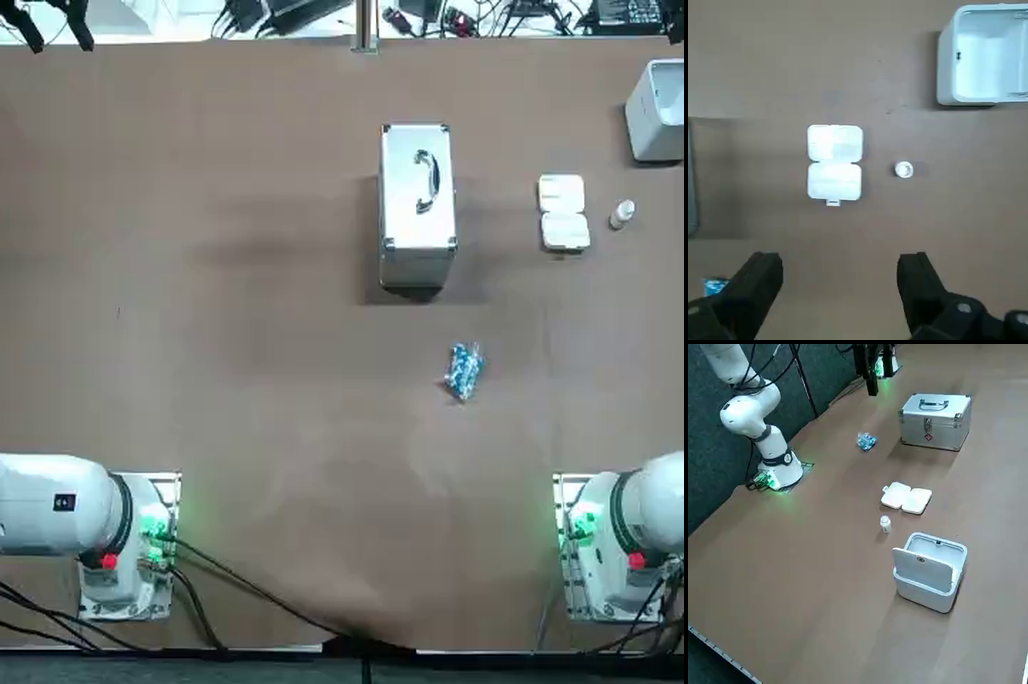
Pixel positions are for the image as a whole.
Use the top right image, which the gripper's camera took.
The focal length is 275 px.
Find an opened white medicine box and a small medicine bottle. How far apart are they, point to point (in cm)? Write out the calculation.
Opened white medicine box: at (833, 163), depth ≈ 57.3 cm
Small medicine bottle: at (903, 169), depth ≈ 56.5 cm
Difference across the image ≈ 14.5 cm
Depth difference = 57.3 − 56.5 = 0.8 cm
Distance = √(difference across the image² + depth difference²) = √(14.5² + 0.8²) = 14.5 cm
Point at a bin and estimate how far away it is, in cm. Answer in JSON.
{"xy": [997, 55], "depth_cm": 53.8}
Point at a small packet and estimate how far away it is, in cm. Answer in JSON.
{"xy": [714, 285], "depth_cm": 63.8}
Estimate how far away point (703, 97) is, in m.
0.573
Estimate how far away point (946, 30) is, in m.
0.484
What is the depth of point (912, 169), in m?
0.581
